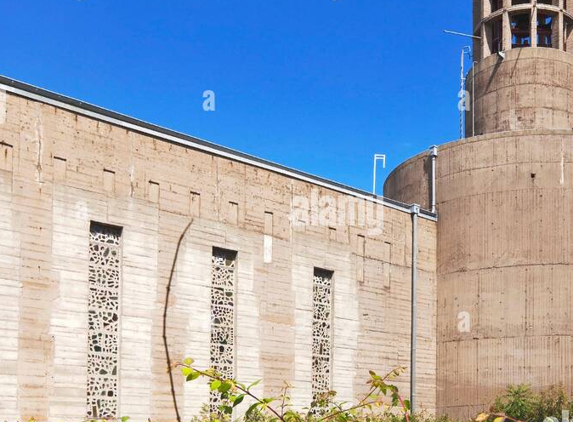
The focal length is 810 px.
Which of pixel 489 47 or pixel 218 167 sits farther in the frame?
pixel 489 47

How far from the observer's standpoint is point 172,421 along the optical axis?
89.8 feet

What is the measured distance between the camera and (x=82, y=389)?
2498 centimetres

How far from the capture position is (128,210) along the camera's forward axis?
2724 cm

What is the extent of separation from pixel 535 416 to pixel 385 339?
292 inches

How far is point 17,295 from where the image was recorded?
24.0 meters

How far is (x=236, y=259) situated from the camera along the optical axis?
1189 inches

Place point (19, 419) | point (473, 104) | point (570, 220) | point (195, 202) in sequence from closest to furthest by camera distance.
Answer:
point (19, 419) → point (195, 202) → point (570, 220) → point (473, 104)

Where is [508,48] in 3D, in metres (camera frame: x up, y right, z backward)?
(8.16, 11.17, -40.71)

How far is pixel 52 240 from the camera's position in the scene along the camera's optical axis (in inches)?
993

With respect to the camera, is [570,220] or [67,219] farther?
[570,220]

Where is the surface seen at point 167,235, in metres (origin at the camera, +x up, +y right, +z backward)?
(-0.84, -4.04, -28.19)

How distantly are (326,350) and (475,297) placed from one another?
7636 millimetres

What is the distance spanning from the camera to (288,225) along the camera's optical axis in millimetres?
32225

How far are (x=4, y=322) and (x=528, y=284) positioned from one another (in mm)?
22036

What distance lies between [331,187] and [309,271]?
154 inches

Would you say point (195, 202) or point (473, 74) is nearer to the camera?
point (195, 202)

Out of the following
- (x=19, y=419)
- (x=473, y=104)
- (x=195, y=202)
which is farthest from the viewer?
(x=473, y=104)

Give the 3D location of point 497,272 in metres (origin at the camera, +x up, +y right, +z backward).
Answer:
(-2.75, 9.46, -35.88)

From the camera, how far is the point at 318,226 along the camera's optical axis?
33274 millimetres

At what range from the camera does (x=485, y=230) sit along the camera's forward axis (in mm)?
36503

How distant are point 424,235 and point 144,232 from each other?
49.5 feet

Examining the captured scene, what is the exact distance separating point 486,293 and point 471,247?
2.28 meters
